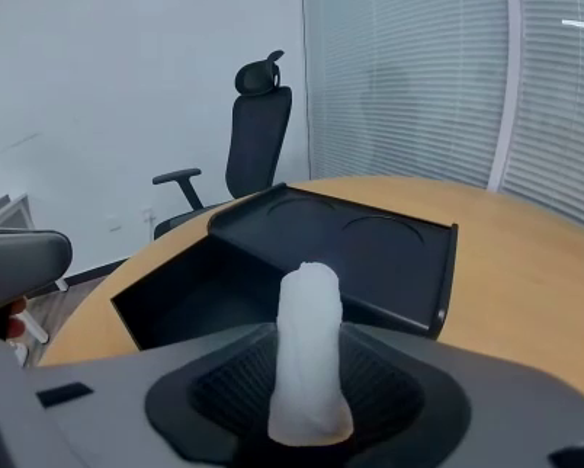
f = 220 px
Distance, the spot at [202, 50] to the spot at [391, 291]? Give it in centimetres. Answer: 149.4 cm
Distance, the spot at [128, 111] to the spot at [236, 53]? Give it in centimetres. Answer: 72.2 cm
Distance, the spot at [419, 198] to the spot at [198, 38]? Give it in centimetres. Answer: 141.8 cm
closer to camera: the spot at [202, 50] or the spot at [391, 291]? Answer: the spot at [391, 291]
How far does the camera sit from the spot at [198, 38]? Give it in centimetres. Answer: 94.4 cm
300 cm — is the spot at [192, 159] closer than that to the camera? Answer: yes
